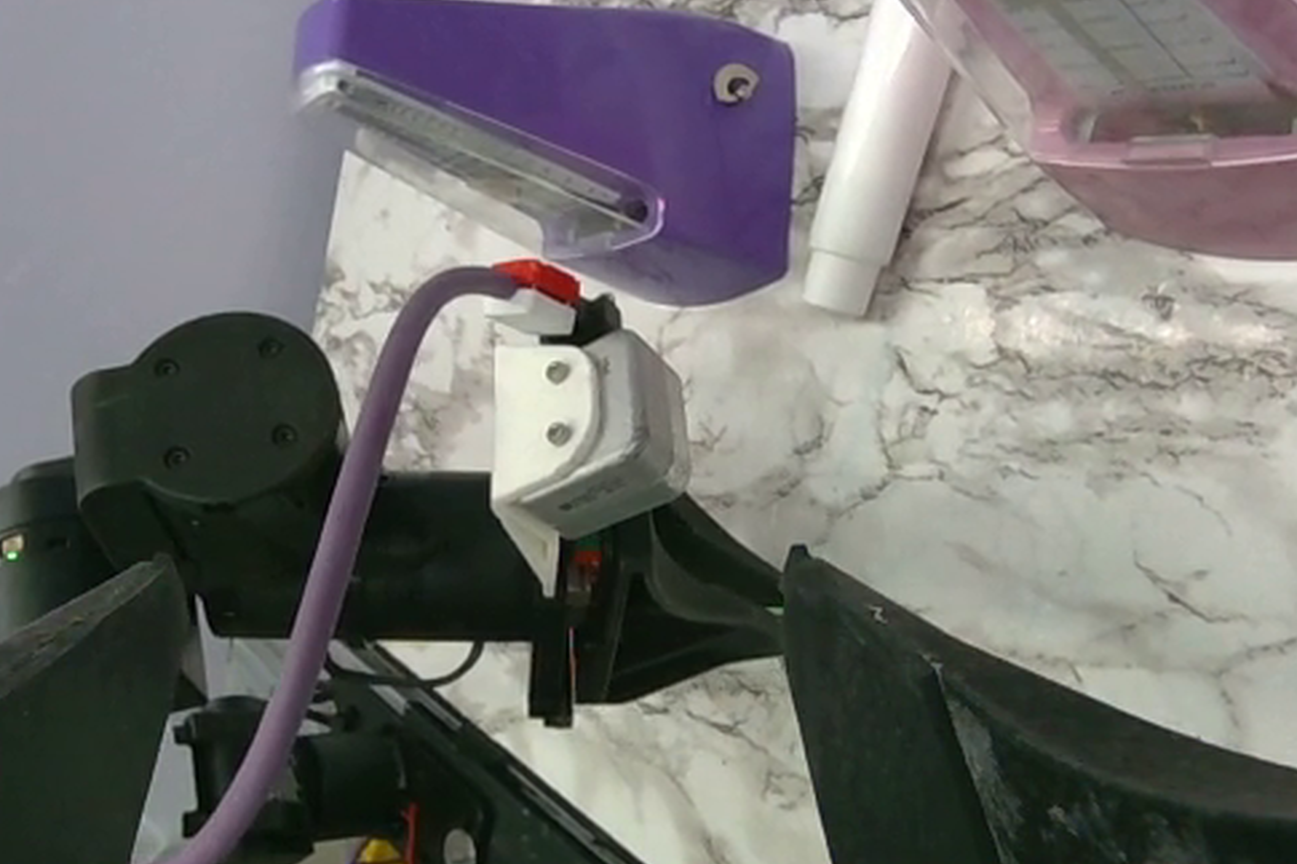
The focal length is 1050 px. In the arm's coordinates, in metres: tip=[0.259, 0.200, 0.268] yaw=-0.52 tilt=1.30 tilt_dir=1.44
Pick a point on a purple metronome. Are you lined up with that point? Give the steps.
Purple metronome: at (619, 140)
Spot straight below the gripper: (1229, 616)
Error right in the picture ≈ -0.146 m
Error up in the picture ≈ 0.185 m
Picture right, in the arm's axes = (cos(yaw), sin(yaw)) = (cos(-0.52), sin(-0.52)) = (0.868, -0.497)
Picture up, in the arm's axes = (-sin(yaw), cos(yaw)) = (0.497, 0.868)
Move = error right · picture right + error up · picture up = -0.146 · (0.868, -0.497) + 0.185 · (0.497, 0.868) = (-0.035, 0.233) m
Target = tip + move = (0.259, 0.200) + (-0.035, 0.233) = (0.224, 0.433) m
Distance to move = √((-0.035)² + 0.233²) = 0.236 m
Lined up (within 0.02 m)? 0.236 ≥ 0.02, so no
